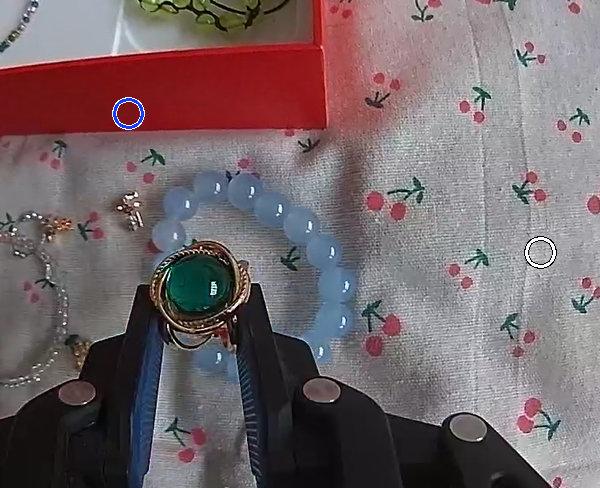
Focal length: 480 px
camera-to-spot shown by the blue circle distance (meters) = 0.147
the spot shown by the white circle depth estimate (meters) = 0.147
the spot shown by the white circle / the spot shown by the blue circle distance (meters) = 0.145
